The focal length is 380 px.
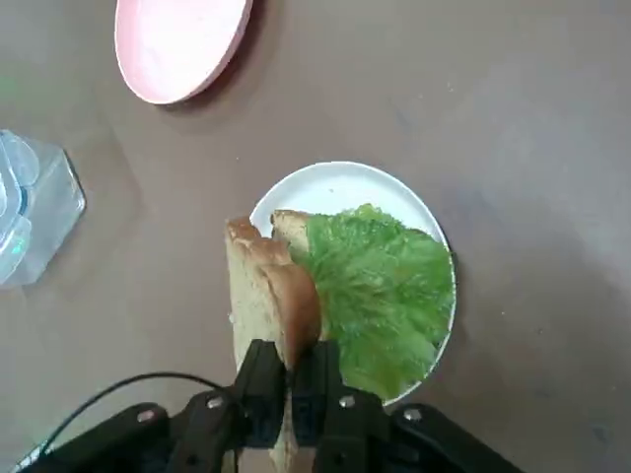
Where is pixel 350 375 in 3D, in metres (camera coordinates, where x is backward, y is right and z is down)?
(-0.235, 0.020, 0.084)

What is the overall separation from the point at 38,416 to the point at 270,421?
635 mm

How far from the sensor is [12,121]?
2.052ft

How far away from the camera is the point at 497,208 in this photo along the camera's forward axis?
0.802 feet

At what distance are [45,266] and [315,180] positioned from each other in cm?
46.5

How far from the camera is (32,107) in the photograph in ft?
1.936

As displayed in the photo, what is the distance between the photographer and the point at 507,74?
242mm

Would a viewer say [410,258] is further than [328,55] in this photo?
No

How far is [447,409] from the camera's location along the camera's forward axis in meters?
0.258

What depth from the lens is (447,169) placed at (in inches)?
10.29

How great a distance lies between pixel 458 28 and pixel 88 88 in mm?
477

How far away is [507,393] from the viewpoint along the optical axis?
239 millimetres

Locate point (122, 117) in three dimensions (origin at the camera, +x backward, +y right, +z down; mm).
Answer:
(-463, -240, -150)

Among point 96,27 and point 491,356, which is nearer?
point 491,356

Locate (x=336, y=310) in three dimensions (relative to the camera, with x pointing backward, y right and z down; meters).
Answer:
(-0.241, 0.011, 0.044)

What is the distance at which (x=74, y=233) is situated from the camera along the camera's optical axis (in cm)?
51.6

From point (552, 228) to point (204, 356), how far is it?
0.322m

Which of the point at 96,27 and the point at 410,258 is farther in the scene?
the point at 96,27

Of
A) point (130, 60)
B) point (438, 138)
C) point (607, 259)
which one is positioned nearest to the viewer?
point (607, 259)

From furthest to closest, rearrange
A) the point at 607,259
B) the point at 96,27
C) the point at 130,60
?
the point at 96,27, the point at 130,60, the point at 607,259

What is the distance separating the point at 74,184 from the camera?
0.502m

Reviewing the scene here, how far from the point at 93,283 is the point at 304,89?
37.4 centimetres

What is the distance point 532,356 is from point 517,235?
7.5cm
